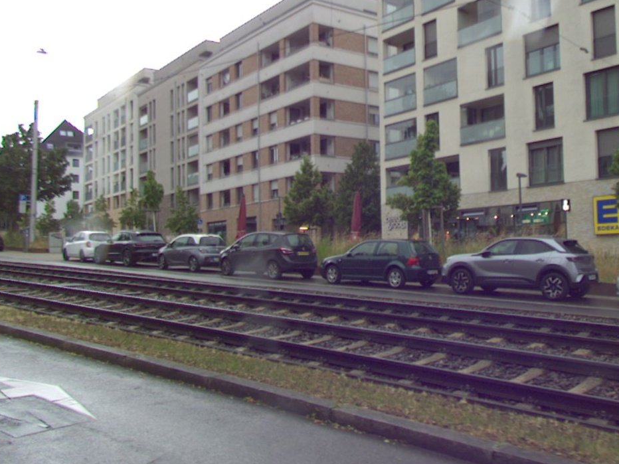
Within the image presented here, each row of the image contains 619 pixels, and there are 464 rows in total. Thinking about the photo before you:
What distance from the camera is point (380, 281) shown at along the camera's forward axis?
19.4 meters

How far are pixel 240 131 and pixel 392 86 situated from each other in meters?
20.8

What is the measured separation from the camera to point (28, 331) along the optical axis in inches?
353

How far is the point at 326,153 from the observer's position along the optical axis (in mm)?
57523

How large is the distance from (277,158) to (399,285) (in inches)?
1507

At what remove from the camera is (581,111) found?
31.6m

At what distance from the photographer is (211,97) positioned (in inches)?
2637

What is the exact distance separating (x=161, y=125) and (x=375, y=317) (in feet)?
232

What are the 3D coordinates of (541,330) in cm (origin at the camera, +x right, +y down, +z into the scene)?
(371, 154, 1038)

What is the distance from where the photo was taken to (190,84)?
7213 cm

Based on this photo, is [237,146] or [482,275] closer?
[482,275]

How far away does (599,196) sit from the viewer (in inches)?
1211

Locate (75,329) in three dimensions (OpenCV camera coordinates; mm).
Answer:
(-3177, 1289, 9370)

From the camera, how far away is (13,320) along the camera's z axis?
10102 millimetres

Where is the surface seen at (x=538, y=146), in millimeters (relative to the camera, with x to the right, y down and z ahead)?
(12040, -4380, 33954)

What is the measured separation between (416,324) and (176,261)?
18100 mm

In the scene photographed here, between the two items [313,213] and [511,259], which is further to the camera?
[313,213]

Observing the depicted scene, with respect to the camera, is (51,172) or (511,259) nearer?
(511,259)

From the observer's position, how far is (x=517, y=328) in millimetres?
10826

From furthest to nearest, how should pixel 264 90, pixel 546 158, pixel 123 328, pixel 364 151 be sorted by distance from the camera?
pixel 264 90 > pixel 364 151 > pixel 546 158 > pixel 123 328

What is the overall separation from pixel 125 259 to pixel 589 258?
20.6 meters

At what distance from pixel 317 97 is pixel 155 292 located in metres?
37.6

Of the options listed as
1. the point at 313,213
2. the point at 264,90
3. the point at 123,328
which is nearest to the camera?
the point at 123,328
